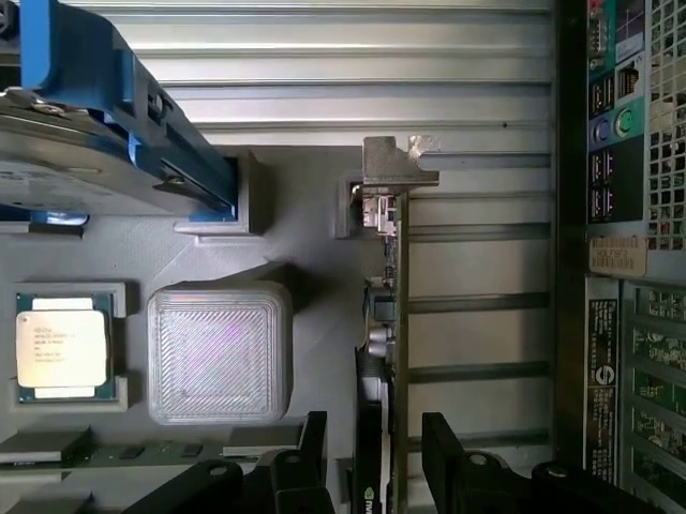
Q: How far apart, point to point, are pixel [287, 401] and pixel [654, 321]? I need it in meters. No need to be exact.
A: 0.20 meters
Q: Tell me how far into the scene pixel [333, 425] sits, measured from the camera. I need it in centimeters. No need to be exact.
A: 23 centimeters
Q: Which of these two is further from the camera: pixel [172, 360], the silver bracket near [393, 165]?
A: the silver bracket near [393, 165]
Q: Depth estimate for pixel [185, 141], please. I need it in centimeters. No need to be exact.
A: 12 centimeters
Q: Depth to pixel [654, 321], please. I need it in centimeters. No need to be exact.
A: 20 centimeters
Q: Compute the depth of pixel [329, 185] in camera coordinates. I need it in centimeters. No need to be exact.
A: 22 centimeters
